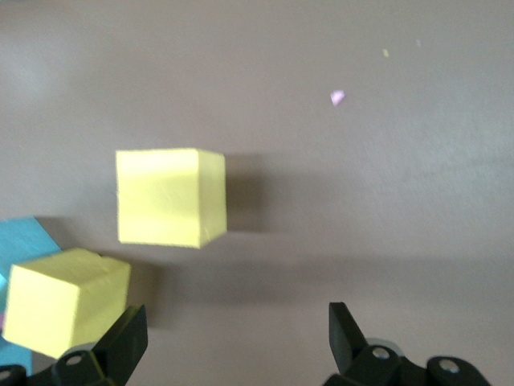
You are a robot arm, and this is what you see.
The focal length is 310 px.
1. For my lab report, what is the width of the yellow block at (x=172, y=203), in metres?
Something like 0.080 metres.
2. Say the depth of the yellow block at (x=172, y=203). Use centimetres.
21.3 centimetres, roughly.
